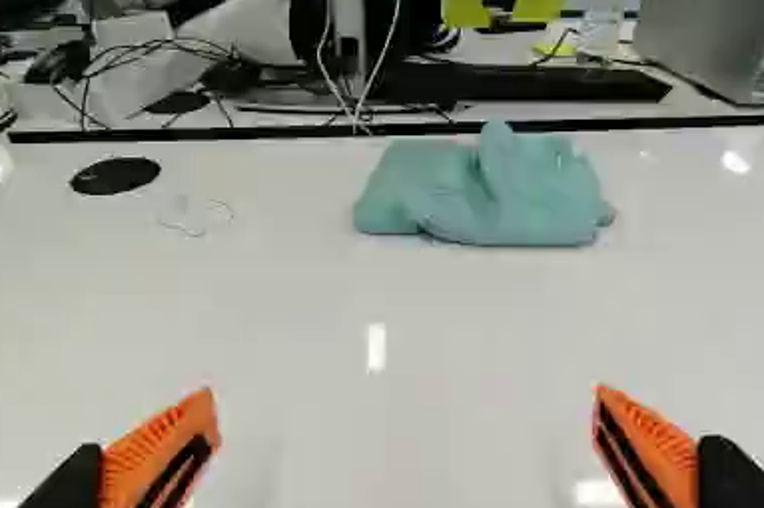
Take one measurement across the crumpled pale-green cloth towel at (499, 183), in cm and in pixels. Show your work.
True span ≈ 23.9 cm
Opposite edges: (367, 180), (602, 187)
Apparent span = √((602 - 367)² + (187 - 180)²) = 235 px
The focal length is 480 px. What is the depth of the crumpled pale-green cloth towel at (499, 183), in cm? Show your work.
Depth = focal length · true span / apparent span = 480 · 23.9 / 235 = 48.8 cm
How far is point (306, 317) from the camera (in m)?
0.339
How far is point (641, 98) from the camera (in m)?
0.702
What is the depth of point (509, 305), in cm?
35.5
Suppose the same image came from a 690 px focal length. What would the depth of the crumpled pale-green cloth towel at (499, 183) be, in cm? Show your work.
Depth = focal length · true span / apparent span = 690 · 23.9 / 235 = 70.2 cm
